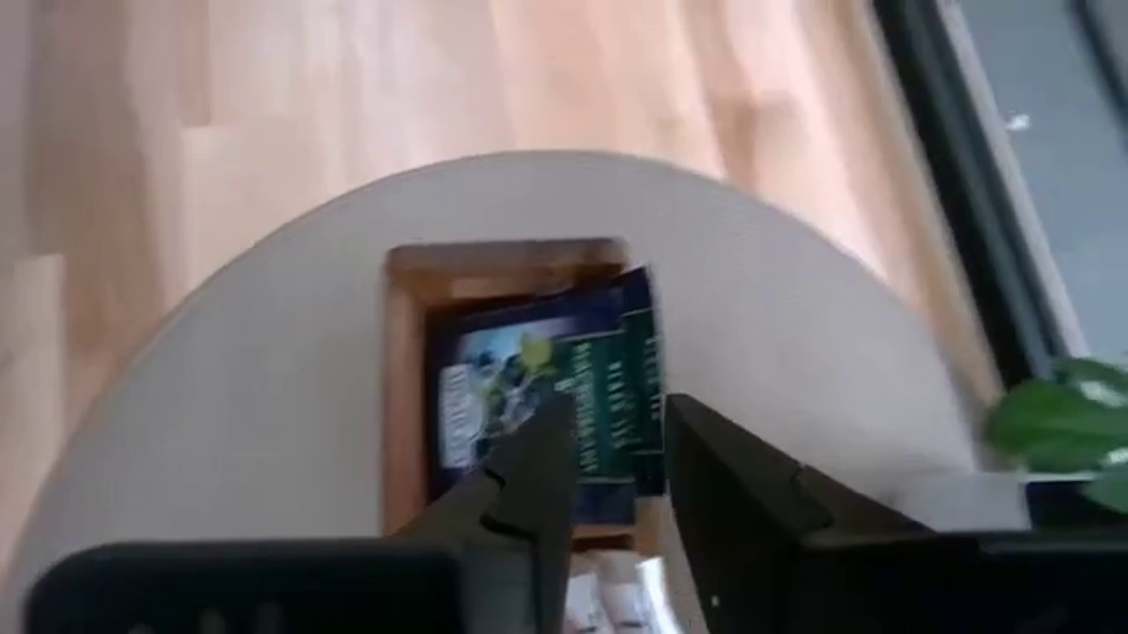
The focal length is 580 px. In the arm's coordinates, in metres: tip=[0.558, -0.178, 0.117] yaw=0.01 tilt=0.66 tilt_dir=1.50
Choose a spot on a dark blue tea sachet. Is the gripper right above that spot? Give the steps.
Dark blue tea sachet: pixel (527, 381)
Going straight down, the gripper lands at: (598, 441)
Gap right in the image ≈ -0.020 m
Gap up in the image ≈ 0.018 m
Image right, in the arm's axes = (cos(yaw), sin(yaw)) = (cos(0.01), sin(0.01)) = (1.000, 0.010)
Image up, in the arm's axes = (-sin(yaw), cos(yaw)) = (-0.010, 1.000)
Move = gap right × image right + gap up × image up = -0.020 × (1.000, 0.010) + 0.018 × (-0.010, 1.000) = (-0.020, 0.018) m
New position = tip + move = (0.558, -0.178) + (-0.020, 0.018) = (0.538, -0.160) m
Distance to move = √((-0.020)² + 0.018²) = 0.027 m
Lined up (within 0.02 m)? 0.027 ≥ 0.02, so no
